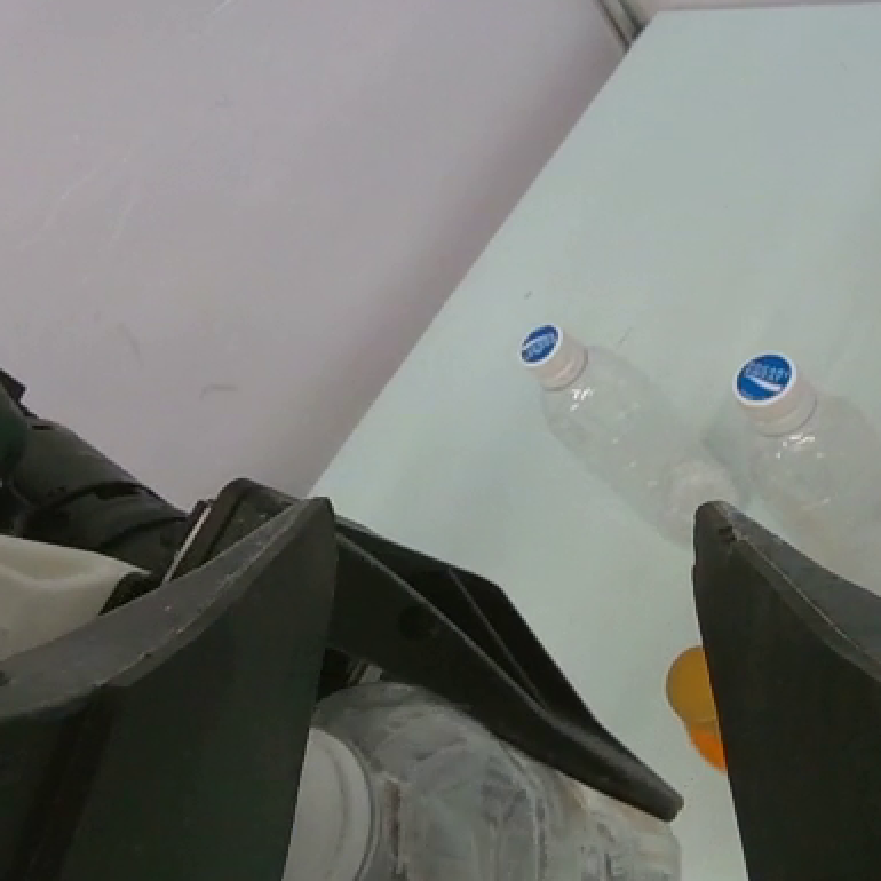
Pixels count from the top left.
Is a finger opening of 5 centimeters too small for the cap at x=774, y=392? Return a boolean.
false
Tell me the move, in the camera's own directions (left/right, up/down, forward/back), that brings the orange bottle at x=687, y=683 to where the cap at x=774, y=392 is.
2.6 centimeters to the right, 14.0 centimeters up, 5.5 centimeters back
